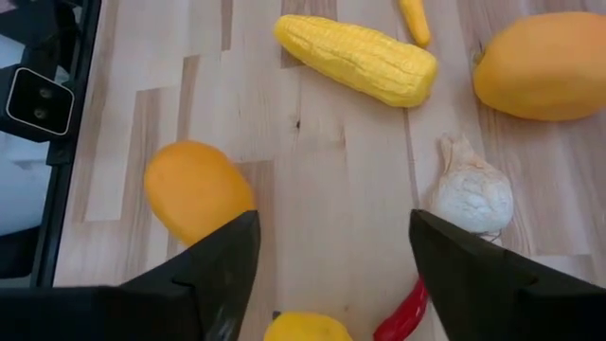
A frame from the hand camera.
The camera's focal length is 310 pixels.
Turning the picture a quarter turn clockwise, is the yellow corn @ (360,59) then below or above the orange fruit @ (194,188)? Below.
In a left-right flipped copy of this picture, which side would the yellow corn @ (360,59) be on relative to the orange fruit @ (194,188), right or left? Left.
Starting a slow downward pan at the top of the picture, which would a viewer see before the other: the red chilli @ (405,313) or the orange fruit @ (194,188)? The orange fruit.
Is 'go left' good advice for getting the gripper to the white garlic @ (473,193), judging by the camera view? No.
